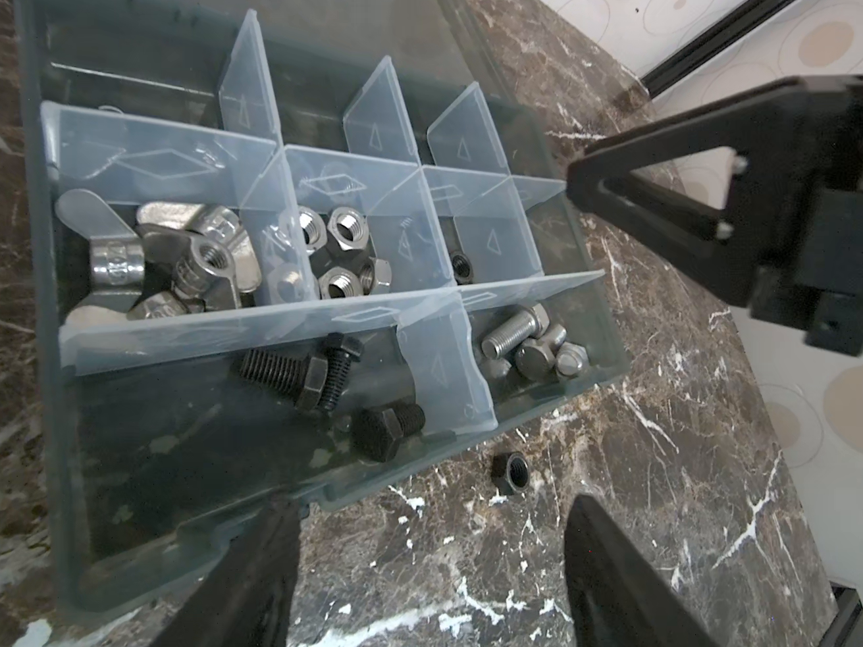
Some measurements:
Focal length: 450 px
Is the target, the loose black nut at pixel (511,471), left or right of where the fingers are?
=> Right.
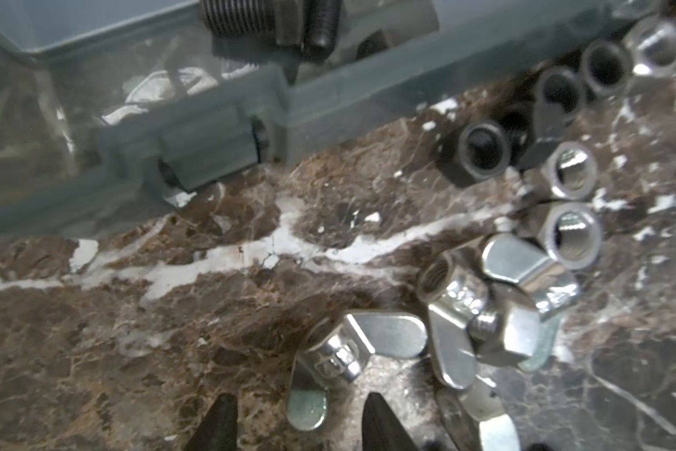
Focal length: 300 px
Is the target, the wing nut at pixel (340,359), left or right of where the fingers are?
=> Right.
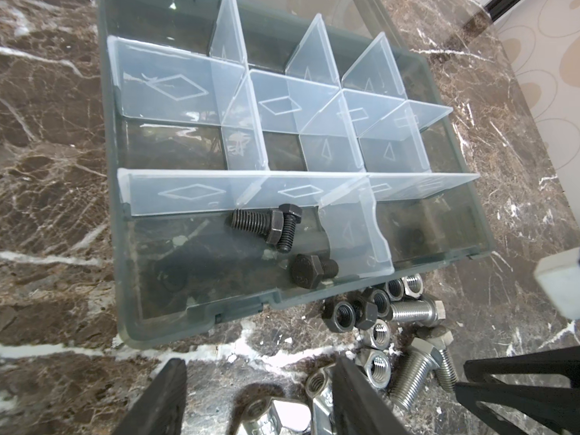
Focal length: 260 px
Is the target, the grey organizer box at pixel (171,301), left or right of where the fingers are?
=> Left.
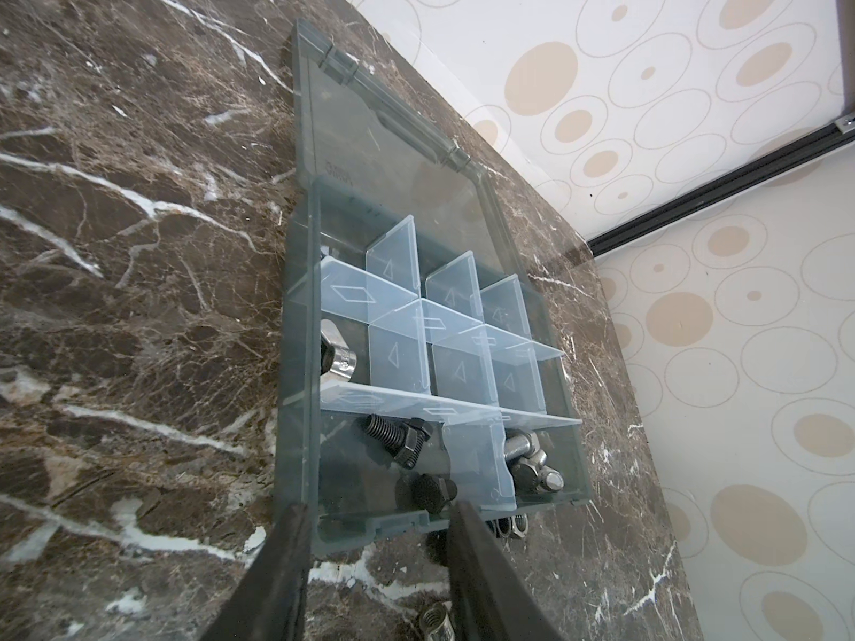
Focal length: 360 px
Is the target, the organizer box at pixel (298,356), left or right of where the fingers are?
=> Left.
